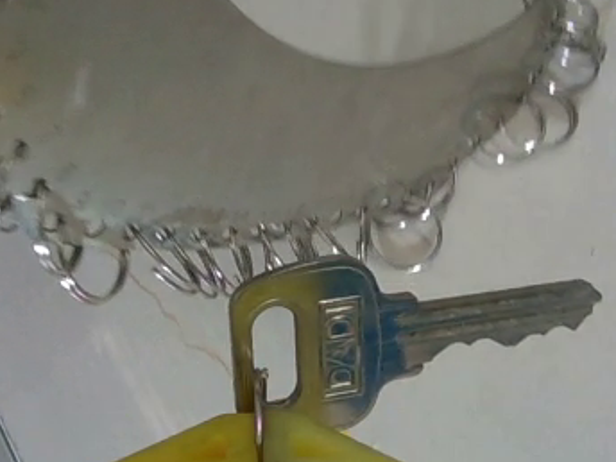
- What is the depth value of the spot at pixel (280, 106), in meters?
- I'd estimate 0.240 meters.
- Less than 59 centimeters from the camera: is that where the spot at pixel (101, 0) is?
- Yes
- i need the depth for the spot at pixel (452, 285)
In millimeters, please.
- Maybe 209 millimeters.
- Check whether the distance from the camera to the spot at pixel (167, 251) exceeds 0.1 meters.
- Yes
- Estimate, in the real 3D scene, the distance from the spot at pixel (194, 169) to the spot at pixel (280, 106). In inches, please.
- Close to 1.4 inches.
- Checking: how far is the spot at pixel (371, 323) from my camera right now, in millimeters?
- It's roughly 103 millimeters from the lens.
